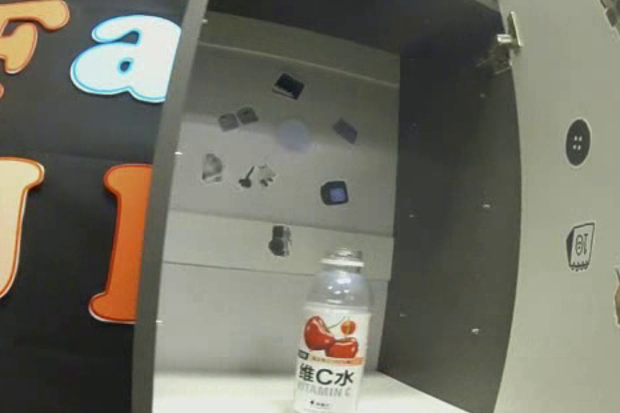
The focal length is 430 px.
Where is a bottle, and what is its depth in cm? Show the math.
Location: (340, 295)
Opposite edges: (301, 339), (367, 345)
Apparent size = √((367 − 301)² + (345 − 339)²) = 66 px
True size ≈ 6.2 cm
Depth = focal length × true size / apparent size = 430 × 6.2 / 66 = 40.4 cm
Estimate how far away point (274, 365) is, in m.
0.644
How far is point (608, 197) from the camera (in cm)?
28.5
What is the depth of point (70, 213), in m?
0.720
